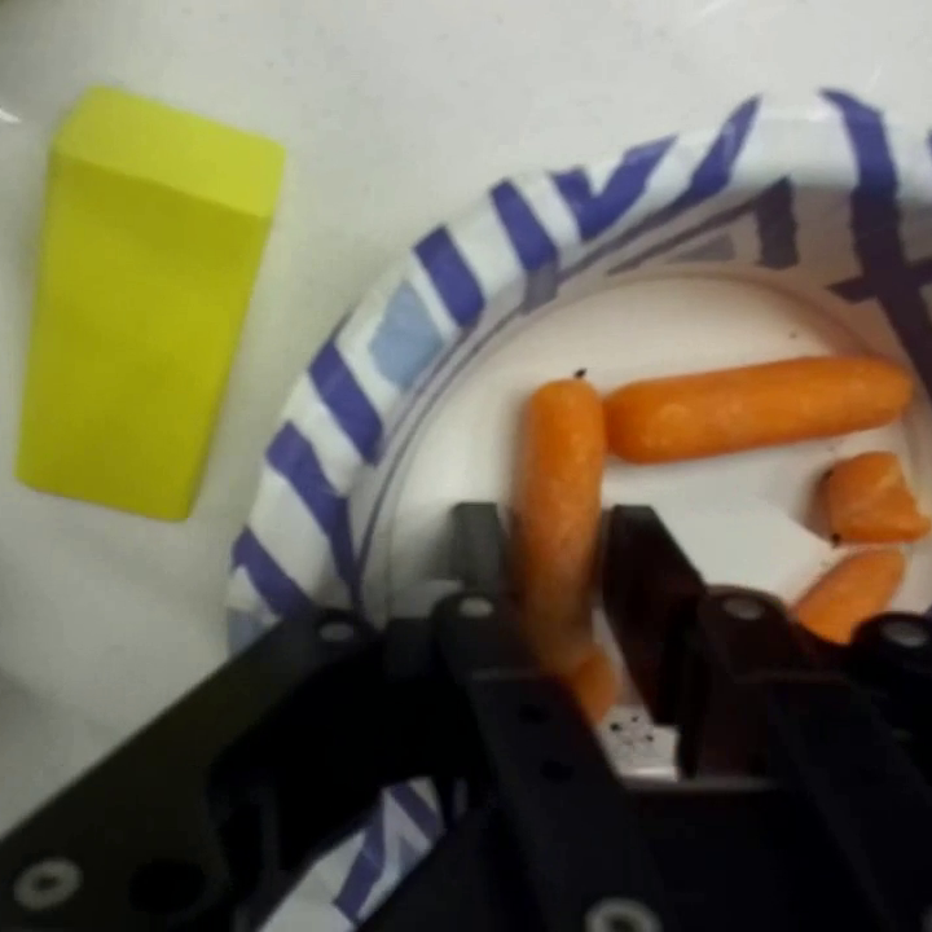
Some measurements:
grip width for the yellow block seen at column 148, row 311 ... 3.0 cm
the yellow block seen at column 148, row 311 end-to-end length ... 6.3 cm
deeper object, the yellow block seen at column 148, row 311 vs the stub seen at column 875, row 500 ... The stub
